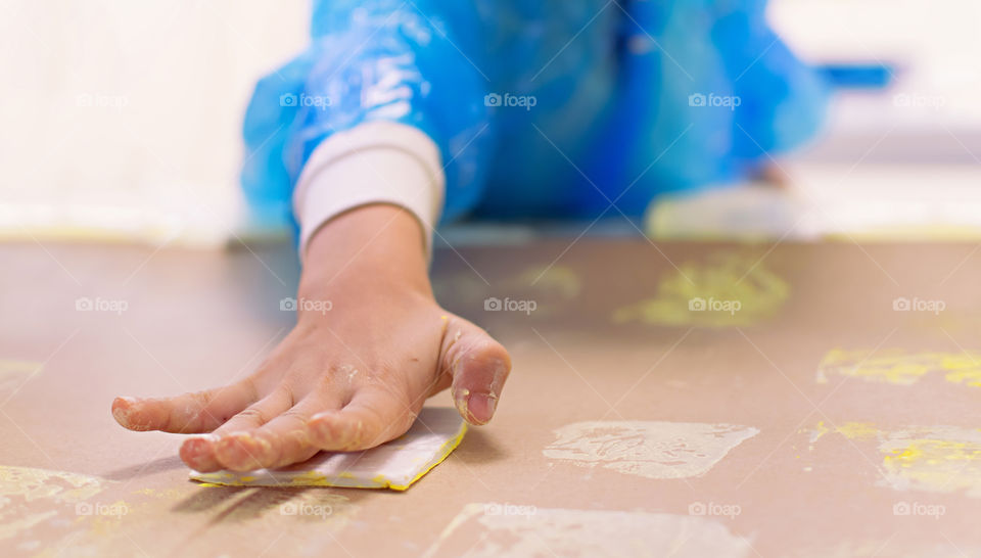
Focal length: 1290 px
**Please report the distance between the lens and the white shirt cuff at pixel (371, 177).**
Close to 20.3 inches.

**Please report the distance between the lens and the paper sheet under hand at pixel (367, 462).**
Close to 16.1 inches.

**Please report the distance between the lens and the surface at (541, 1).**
Close to 26.5 inches.

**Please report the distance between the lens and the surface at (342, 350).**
Close to 17.6 inches.

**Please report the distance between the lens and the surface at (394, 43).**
Close to 22.8 inches.

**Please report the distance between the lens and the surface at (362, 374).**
Close to 17.2 inches.

